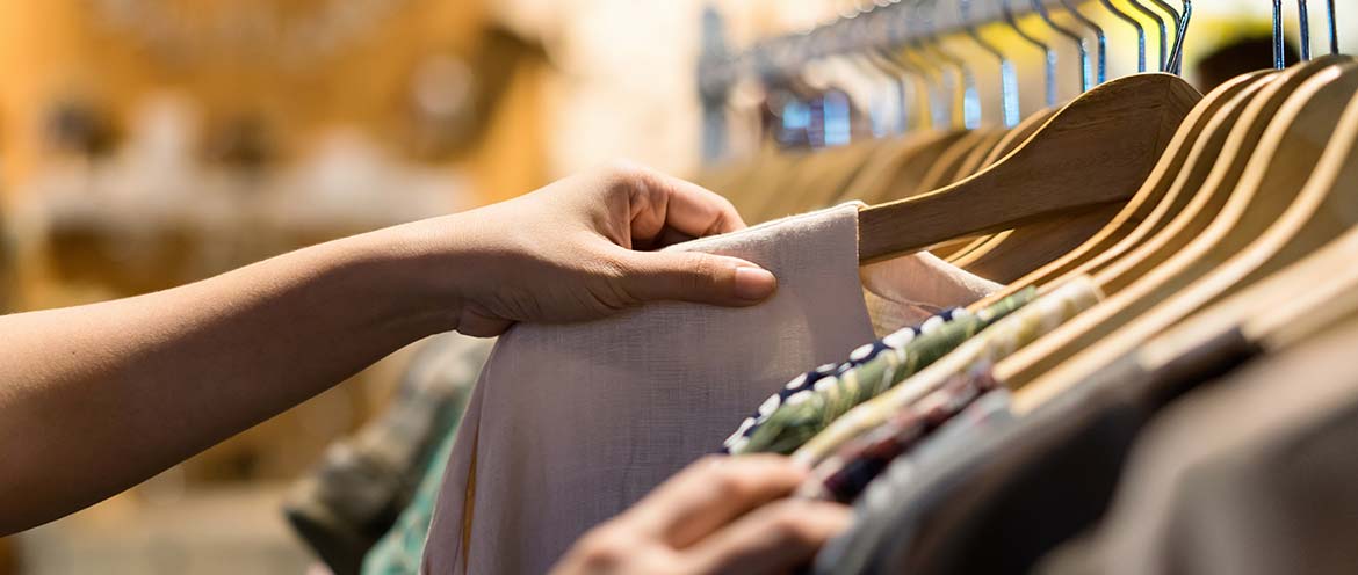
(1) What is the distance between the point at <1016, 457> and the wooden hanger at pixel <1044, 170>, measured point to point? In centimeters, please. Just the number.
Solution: 30.1
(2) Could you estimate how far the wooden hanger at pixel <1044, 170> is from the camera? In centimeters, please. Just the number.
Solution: 92.0
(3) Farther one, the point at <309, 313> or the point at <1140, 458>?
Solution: point at <309, 313>
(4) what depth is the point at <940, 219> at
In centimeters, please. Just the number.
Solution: 90.4
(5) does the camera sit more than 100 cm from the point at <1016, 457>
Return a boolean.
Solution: false
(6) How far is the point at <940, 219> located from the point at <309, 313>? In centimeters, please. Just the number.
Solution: 31.0
